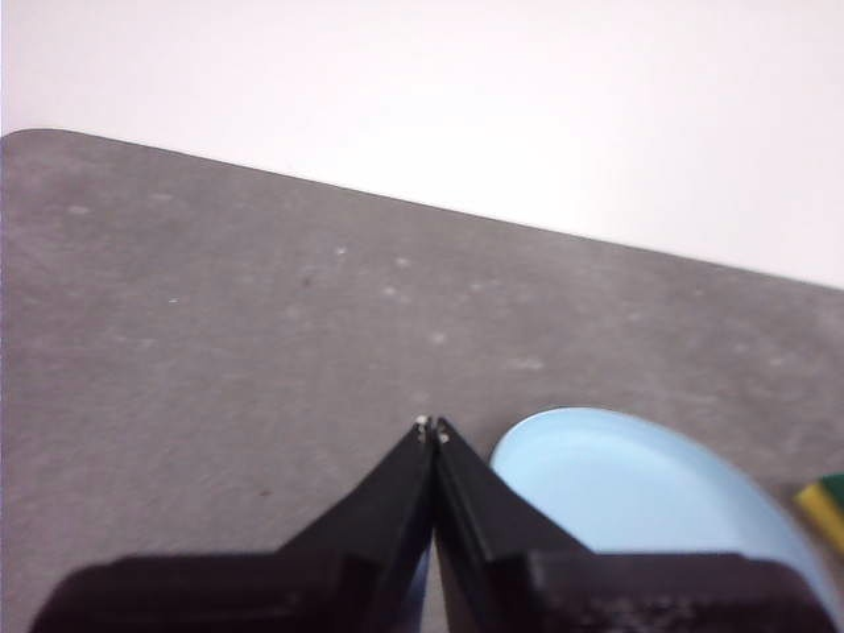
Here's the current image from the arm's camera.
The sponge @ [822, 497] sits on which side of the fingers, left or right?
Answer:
Pretty sure it's right.
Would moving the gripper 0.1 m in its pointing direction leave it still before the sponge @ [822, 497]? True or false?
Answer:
True
